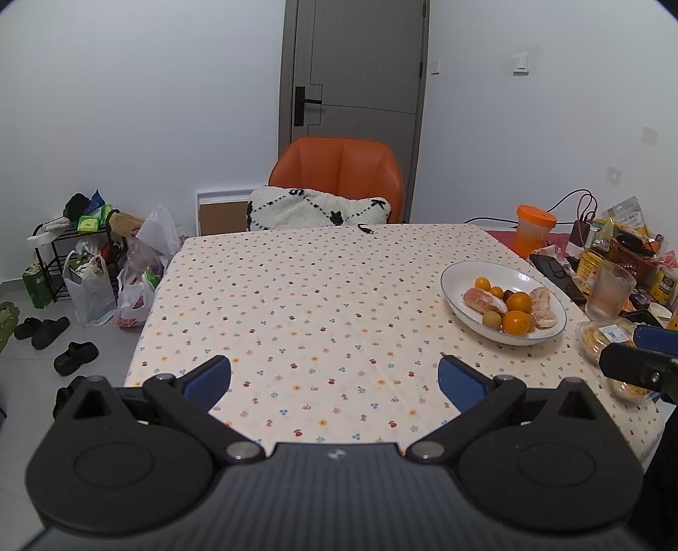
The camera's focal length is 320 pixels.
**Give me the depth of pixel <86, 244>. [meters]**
It's roughly 1.406 meters from the lens.

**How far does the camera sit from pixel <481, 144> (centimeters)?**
Roughly 131.6 centimeters.

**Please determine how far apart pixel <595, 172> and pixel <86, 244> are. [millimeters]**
Best guess: 2440 millimeters.

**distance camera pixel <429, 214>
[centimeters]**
About 188.4 centimeters.

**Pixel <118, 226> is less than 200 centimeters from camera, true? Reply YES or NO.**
YES

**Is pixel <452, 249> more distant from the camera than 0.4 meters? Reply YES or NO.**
YES

